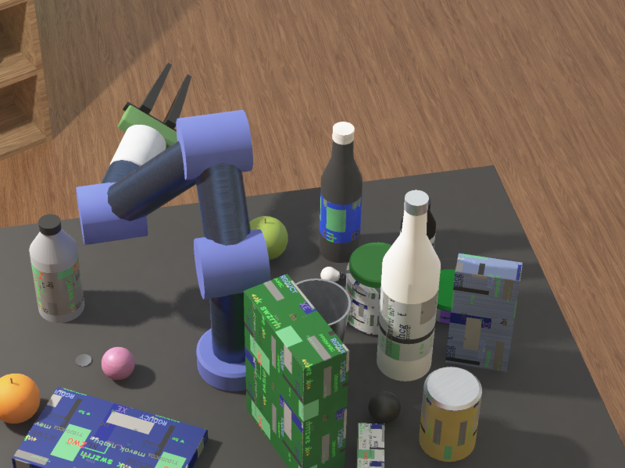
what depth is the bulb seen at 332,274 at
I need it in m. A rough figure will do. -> 2.2 meters.
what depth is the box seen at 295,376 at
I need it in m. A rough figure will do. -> 1.8 meters.
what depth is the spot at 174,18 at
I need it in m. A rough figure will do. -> 4.0 meters.
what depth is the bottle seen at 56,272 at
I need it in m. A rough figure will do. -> 2.1 meters.
